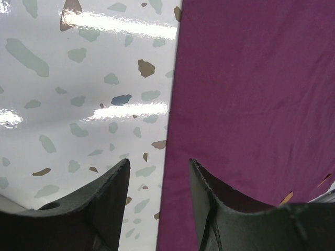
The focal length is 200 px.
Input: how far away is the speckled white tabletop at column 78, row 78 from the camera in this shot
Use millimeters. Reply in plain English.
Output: The z-distance from the camera to the speckled white tabletop at column 78, row 78 is 167 millimeters.
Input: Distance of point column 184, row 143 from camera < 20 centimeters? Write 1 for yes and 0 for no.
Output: 0
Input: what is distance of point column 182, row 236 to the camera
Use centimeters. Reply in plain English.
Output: The distance from the camera to point column 182, row 236 is 32.6 centimeters.
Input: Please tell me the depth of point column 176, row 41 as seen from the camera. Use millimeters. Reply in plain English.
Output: The z-distance from the camera to point column 176, row 41 is 197 millimeters.
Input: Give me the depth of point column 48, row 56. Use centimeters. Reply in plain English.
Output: Looking through the camera, point column 48, row 56 is about 15.1 centimeters away.
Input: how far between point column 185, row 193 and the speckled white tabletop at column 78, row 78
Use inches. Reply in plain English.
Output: Between point column 185, row 193 and the speckled white tabletop at column 78, row 78, the distance is 8.1 inches.
